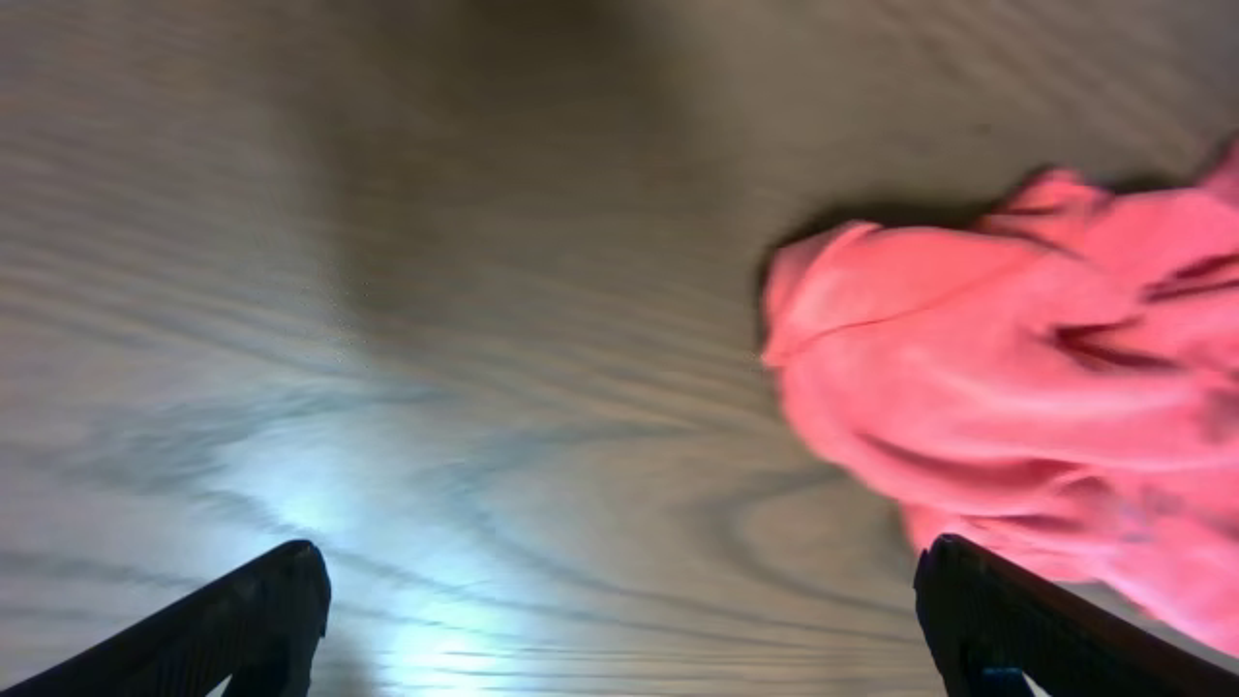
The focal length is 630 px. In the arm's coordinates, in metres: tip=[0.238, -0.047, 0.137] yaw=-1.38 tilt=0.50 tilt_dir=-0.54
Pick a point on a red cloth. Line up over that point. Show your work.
Red cloth: at (999, 357)
Where the gripper would land: (485, 405)
Gap right in the image ≈ 0.222 m
Gap up in the image ≈ 0.015 m
Image right, in the arm's axes = (cos(yaw), sin(yaw)) = (cos(-1.38), sin(-1.38)) = (0.190, -0.982)
Image up, in the arm's axes = (-sin(yaw), cos(yaw)) = (0.982, 0.190)
Move = gap right * image right + gap up * image up = 0.222 * (0.190, -0.982) + 0.015 * (0.982, 0.190) = (0.057, -0.215) m
Goal = tip + move = (0.238, -0.047) + (0.057, -0.215) = (0.295, -0.262) m
Distance to move = sqrt(0.057^2 + (-0.215)^2) = 0.222 m
Lined up before moving (within 0.02 m)? 0.222 >= 0.02, so no
